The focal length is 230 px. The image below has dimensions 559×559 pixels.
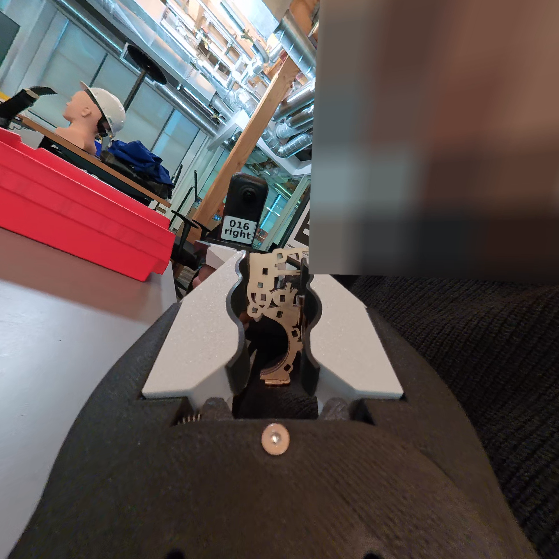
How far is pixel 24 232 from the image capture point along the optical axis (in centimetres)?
32.0

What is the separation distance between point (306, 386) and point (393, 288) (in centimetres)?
21.0

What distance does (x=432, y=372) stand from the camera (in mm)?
69

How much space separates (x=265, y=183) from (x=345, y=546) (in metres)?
0.279

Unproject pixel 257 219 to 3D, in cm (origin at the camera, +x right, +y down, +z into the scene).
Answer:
(-2.7, -7.3, 28.6)

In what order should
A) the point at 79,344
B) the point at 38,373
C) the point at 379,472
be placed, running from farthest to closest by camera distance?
the point at 79,344
the point at 38,373
the point at 379,472

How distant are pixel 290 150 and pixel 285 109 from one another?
3.442 feet

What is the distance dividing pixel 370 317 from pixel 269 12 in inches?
115.76

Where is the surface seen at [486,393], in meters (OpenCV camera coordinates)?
(0.136, 0.075, 0.155)

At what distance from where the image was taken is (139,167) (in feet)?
4.573

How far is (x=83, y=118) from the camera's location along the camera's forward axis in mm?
1346

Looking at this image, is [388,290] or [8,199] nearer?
[388,290]

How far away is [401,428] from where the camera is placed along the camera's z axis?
56 millimetres

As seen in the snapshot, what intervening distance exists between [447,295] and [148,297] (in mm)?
389

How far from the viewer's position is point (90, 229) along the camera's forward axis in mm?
346

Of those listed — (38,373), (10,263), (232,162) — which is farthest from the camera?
(232,162)

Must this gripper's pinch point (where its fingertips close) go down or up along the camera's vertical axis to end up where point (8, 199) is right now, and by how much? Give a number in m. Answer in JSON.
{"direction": "up", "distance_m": 0.088}

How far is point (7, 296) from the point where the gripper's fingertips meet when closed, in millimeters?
255

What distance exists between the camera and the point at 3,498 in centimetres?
10.6

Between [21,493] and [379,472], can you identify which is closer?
[379,472]

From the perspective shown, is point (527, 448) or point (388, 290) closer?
point (527, 448)

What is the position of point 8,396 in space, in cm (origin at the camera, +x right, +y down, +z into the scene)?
(-16.5, 7.1, 14.3)

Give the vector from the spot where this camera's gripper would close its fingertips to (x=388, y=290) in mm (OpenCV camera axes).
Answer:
(120, 27, 106)

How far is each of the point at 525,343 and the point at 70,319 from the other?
1.239ft

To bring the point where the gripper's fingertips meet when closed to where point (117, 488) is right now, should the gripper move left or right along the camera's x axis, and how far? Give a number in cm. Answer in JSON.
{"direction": "left", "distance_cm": 3.0}

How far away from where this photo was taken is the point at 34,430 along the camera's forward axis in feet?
0.442

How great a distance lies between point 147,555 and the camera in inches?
1.44
